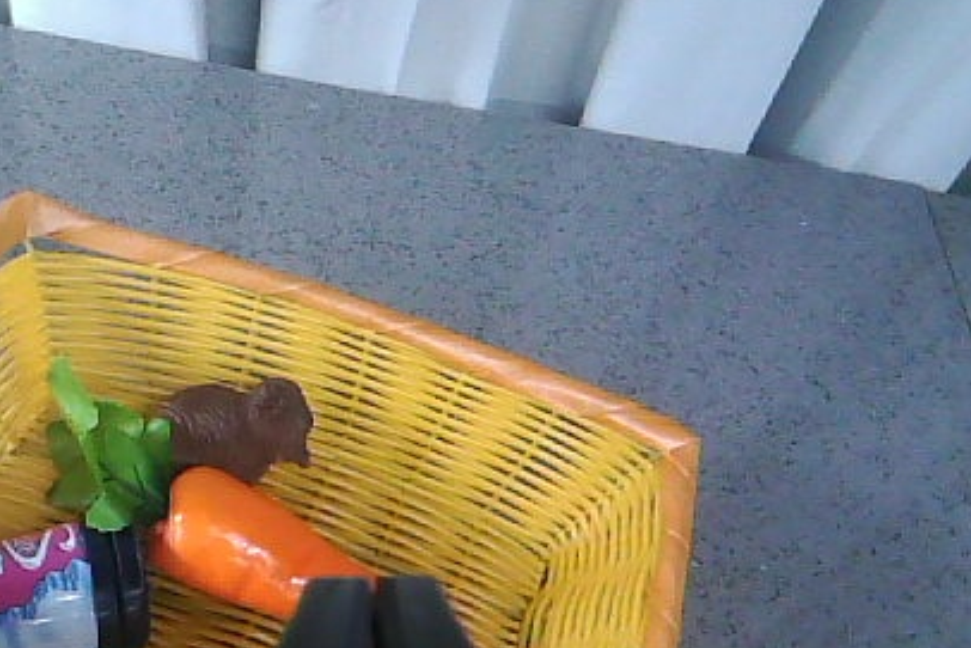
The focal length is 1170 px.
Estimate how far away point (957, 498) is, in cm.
54.1
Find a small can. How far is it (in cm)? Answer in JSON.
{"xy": [56, 596], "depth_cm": 38.0}
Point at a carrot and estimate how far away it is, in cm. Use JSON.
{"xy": [226, 536], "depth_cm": 40.1}
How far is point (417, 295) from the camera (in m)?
0.56
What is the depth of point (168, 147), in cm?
59.1
